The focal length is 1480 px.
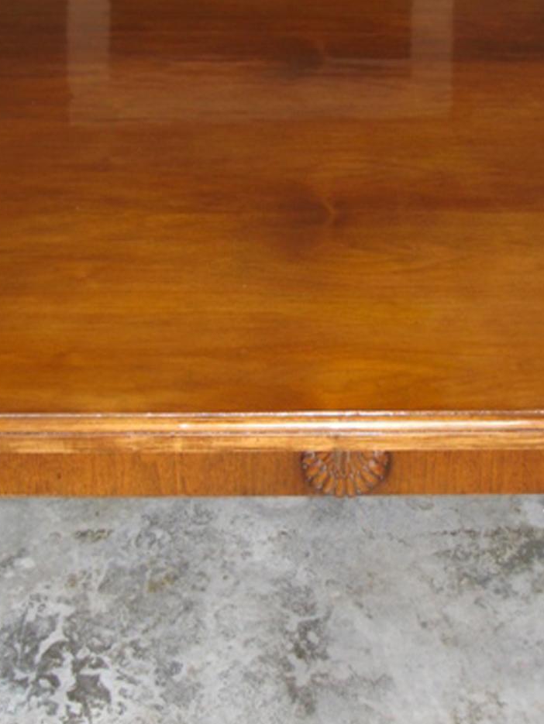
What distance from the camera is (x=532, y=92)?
5.55 ft

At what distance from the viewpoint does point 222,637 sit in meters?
1.94

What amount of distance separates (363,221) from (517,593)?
746 millimetres

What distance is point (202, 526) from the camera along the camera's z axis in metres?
2.12

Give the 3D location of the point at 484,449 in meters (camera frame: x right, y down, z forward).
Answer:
(0.18, 0.07, 1.23)

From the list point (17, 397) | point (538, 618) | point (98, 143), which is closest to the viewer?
point (17, 397)

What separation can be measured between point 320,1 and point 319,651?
0.84m

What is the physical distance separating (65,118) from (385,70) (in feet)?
1.26

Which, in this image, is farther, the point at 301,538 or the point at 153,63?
the point at 301,538

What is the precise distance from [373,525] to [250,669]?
12.5 inches

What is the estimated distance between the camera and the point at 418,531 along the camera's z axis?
6.88 feet

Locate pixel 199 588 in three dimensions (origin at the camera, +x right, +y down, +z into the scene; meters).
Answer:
(-0.10, 0.30, 2.02)

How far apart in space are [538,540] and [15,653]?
0.73 meters

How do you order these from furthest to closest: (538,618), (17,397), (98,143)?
(538,618)
(98,143)
(17,397)

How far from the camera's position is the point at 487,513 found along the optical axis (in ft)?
6.99

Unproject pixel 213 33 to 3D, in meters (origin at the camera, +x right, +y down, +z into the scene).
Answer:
(-0.07, -0.41, 1.83)

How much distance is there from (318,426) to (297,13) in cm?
84

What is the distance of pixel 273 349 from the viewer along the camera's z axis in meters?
1.27

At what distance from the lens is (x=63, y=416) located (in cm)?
120

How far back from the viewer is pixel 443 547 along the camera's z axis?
207 cm

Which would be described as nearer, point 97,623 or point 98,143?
point 98,143

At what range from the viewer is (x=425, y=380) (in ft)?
4.02

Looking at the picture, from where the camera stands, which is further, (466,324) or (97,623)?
(97,623)
